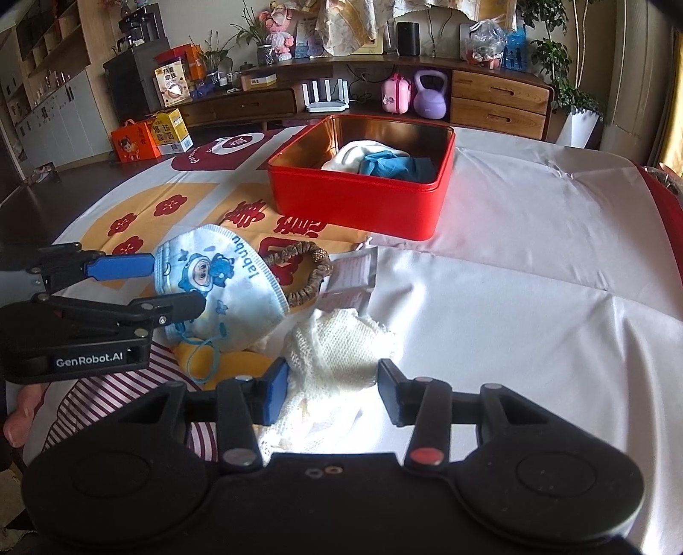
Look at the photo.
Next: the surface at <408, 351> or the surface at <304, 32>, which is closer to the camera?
The surface at <408, 351>

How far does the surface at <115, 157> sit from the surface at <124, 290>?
2.746 metres

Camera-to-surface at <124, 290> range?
0.299 metres

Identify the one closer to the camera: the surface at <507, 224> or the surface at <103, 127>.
The surface at <507, 224>

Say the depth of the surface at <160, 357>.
0.236 metres

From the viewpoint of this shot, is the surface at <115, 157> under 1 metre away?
No

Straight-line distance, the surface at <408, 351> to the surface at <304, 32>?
2.040 metres

